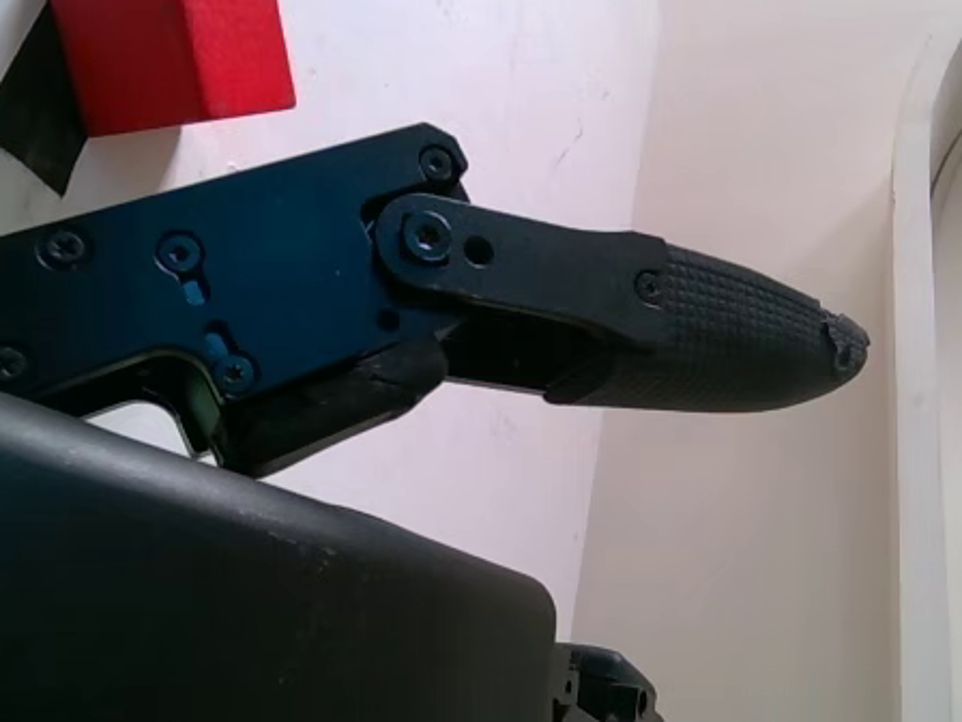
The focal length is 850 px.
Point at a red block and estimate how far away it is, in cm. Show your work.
Pixel: (170, 22)
Opposite edges: (65, 49), (278, 10)
Size in the image = √((278 − 65)² + (49 − 10)²) = 217 px
True size ≈ 6.1 cm
Distance from the camera = focal length × true size / size in the image = 850 × 6.1 / 217 = 23.9 cm
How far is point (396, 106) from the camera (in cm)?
38.8
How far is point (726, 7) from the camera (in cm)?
76.4
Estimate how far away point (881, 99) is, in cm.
64.0
